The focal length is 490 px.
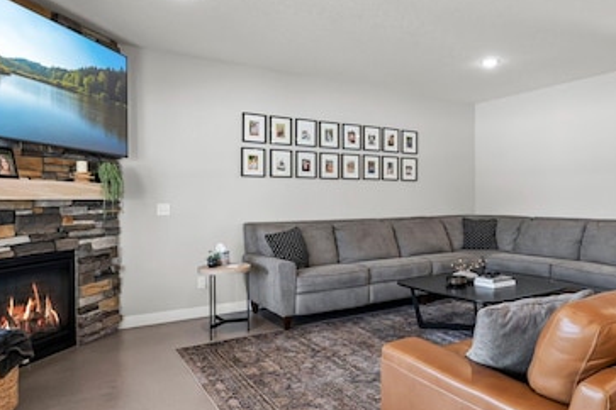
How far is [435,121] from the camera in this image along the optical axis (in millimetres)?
6336

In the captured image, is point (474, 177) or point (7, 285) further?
point (474, 177)

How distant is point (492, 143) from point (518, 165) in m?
0.52

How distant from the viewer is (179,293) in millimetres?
4695

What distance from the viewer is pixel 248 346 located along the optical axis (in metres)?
3.84

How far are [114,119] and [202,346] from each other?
195 cm

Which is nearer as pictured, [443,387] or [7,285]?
[443,387]

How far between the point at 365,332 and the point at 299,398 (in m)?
1.40

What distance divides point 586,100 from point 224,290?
447cm

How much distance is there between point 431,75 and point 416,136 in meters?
1.07

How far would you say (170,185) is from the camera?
4.65 meters

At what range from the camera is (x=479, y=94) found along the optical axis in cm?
610

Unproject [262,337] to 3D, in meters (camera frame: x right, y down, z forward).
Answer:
(-0.36, 1.11, 4.07)

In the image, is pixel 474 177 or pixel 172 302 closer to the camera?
pixel 172 302

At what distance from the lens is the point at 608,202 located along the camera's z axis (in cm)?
501

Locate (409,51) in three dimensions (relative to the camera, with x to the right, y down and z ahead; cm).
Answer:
(96, -142, 443)

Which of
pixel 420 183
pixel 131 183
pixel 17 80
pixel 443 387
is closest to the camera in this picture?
pixel 443 387

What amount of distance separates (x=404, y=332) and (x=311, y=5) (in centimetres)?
267

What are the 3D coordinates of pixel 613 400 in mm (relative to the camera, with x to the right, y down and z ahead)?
(777, 497, 1150)

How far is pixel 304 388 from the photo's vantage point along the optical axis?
2943 millimetres

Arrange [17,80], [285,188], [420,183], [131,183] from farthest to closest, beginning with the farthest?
[420,183] > [285,188] > [131,183] > [17,80]

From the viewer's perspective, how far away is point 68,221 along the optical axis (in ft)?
12.6

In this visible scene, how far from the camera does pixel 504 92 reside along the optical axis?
5.98 meters
